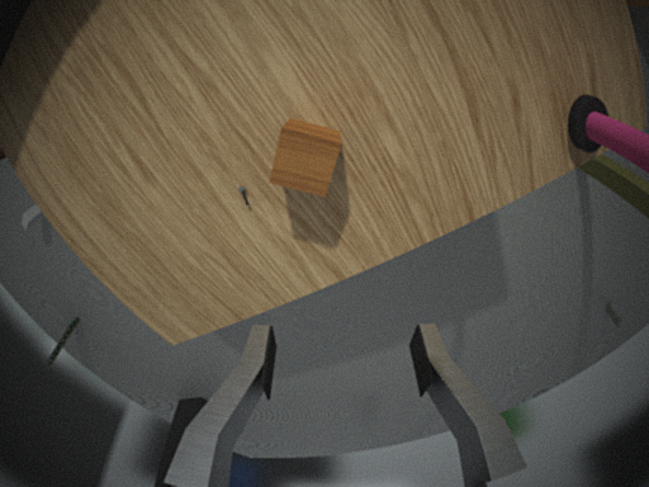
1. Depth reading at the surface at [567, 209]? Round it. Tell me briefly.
The surface at [567, 209] is at a depth of 121 cm.
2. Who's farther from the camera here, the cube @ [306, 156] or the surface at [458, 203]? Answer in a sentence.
Comparing the cube @ [306, 156] with the surface at [458, 203], the object at greater depth is the surface at [458, 203].
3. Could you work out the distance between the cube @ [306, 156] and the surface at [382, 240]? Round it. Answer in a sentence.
The direct distance between the cube @ [306, 156] and the surface at [382, 240] works out to 18 cm.
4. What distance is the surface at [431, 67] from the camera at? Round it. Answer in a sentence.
The distance from the camera to the surface at [431, 67] is 26 cm.
